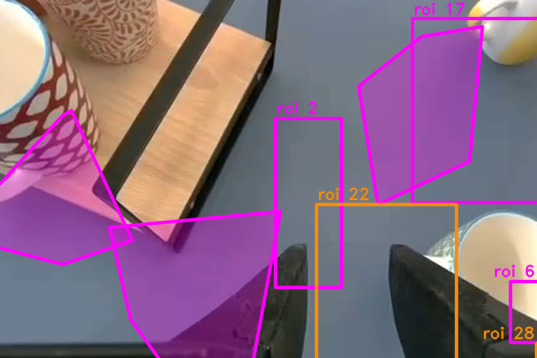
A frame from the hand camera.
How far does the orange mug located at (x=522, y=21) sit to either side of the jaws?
18.8 centimetres right
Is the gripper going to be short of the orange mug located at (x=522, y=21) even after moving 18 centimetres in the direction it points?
yes
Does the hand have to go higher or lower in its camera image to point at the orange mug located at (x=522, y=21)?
up
